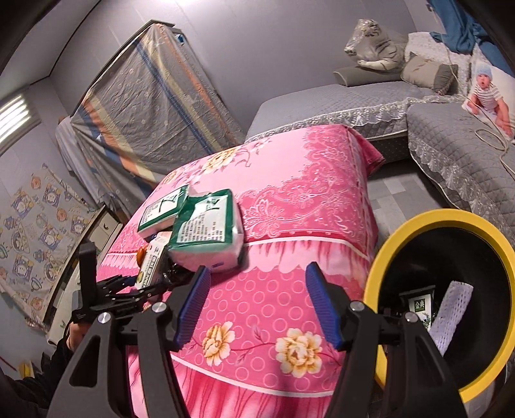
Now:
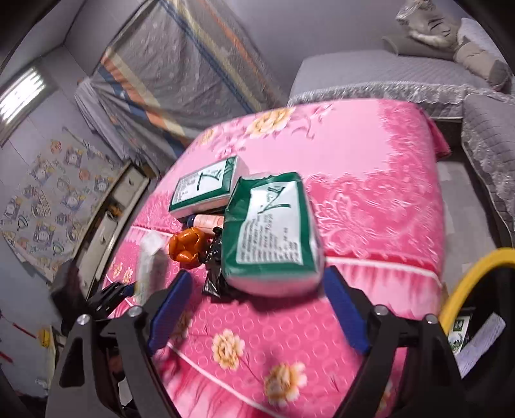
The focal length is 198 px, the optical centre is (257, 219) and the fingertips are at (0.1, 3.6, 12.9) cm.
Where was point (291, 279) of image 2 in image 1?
[215, 251]
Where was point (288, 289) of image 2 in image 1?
[215, 262]
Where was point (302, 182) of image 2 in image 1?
[233, 195]
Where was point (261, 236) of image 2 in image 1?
[195, 227]
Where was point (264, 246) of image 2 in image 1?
[197, 233]
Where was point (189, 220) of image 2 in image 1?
[153, 236]
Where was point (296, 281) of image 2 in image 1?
[219, 253]
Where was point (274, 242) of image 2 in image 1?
[205, 230]
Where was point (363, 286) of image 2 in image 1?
[275, 256]
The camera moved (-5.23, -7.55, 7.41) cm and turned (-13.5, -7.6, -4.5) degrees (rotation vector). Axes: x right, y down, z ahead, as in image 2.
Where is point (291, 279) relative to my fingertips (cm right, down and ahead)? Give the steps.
Match in image 1: (215, 251)
Lens distortion: small
Corrected for the turn = (215, 251) rotated by (13.5, 7.6, 4.5) degrees = (242, 202)
Disparity in y = 202 - 279 = -77 px
Pixels from centre = 202 - 219 = -17 px
Depth = (focal length · move down - pixels from centre · move ahead) / disparity = (198 · (-7.55) - (-17) · 7.41) / (-77) = (-1494.9 - (-125.97)) / (-77) = -1368.93 / (-77) = 17.8 cm
Right of the camera ≈ 3.1 cm
Down from the camera ≈ 5.6 cm
Offset = (right, down, depth) - fingertips = (3.1, 5.6, 17.8) - (0.1, 3.6, 12.9) = (3.0, 2.0, 4.9) cm
If I closed now, would that point be between the fingertips? no
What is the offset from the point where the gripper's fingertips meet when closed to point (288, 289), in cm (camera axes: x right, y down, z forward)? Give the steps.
Match in image 1: (215, 262)
Lens distortion: small
Corrected for the turn = (215, 262) rotated by (13.5, 7.6, 4.5) degrees = (241, 212)
Disparity in y = 212 - 289 = -77 px
Pixels from centre = 212 - 219 = -7 px
Depth = (focal length · move down - pixels from centre · move ahead) / disparity = (198 · (-7.55) - (-7) · 7.41) / (-77) = (-1494.9 - (-51.87)) / (-77) = -1443.03 / (-77) = 18.7 cm
Right of the camera ≈ 3.1 cm
Down from the camera ≈ 7.0 cm
Offset = (right, down, depth) - fingertips = (3.1, 7.0, 18.7) - (0.1, 3.6, 12.9) = (3.0, 3.4, 5.8) cm
If I closed now, would that point be between the fingertips? no
